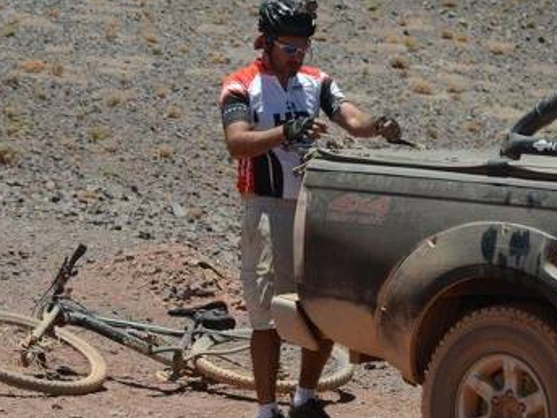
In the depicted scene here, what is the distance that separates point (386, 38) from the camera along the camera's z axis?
34.8 meters

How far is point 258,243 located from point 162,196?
1053 centimetres

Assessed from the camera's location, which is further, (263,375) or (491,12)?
(491,12)

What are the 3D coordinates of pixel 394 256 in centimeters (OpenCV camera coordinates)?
(46, 19, 814)

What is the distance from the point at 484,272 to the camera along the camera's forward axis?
25.3ft

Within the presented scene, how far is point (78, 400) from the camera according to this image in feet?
33.9

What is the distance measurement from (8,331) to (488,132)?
17626 millimetres

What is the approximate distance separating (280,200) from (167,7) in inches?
1033

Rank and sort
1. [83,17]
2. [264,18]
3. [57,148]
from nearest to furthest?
[264,18], [57,148], [83,17]

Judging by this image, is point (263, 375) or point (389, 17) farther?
point (389, 17)

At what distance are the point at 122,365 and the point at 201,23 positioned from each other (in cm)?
2305

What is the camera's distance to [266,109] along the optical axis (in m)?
9.33

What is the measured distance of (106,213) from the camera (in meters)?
16.9

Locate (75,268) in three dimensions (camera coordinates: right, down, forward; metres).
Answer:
(-1.26, 0.37, 12.76)

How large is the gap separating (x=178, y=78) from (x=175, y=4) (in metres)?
6.75

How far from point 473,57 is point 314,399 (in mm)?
25144

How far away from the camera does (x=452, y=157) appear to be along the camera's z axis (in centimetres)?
845

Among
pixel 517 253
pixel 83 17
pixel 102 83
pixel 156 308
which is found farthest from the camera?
pixel 83 17

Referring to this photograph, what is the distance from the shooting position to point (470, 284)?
7.89m

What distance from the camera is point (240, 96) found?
9314mm

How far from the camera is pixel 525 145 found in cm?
795

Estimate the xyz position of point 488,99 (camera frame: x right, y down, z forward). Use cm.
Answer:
(318, -166, 3096)

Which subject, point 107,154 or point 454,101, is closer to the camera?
point 107,154
